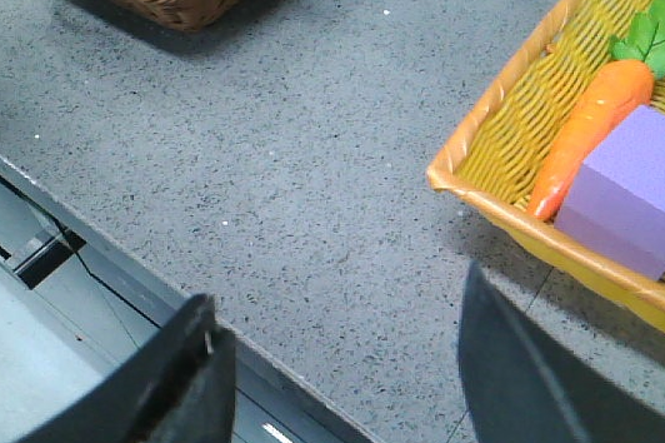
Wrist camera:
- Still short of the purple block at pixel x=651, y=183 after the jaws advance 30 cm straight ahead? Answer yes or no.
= no
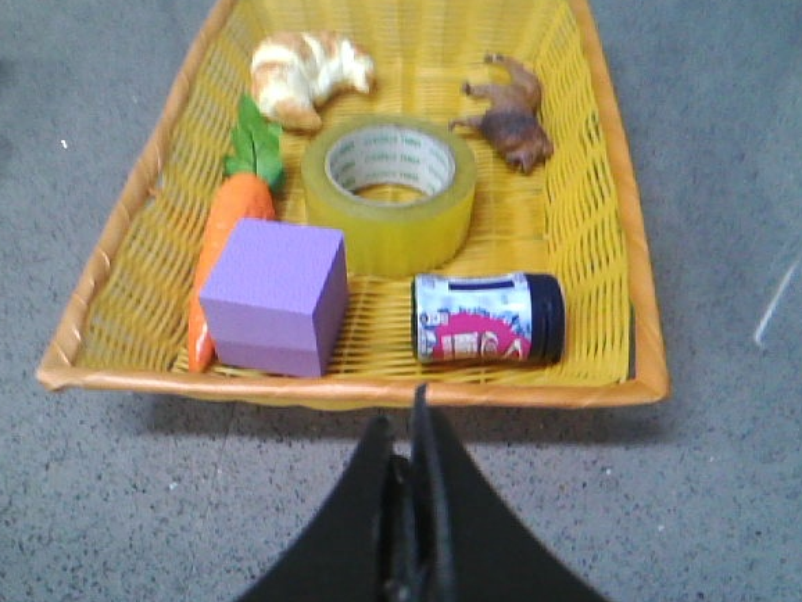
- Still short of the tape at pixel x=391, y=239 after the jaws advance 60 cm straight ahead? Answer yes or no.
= no
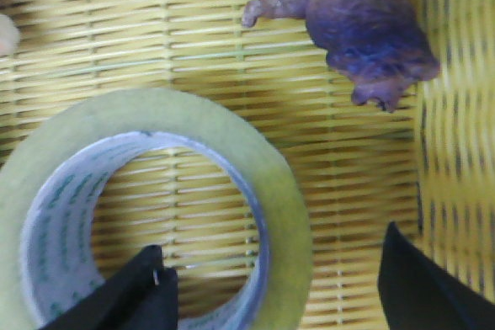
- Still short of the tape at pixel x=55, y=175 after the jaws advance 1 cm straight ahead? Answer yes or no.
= yes
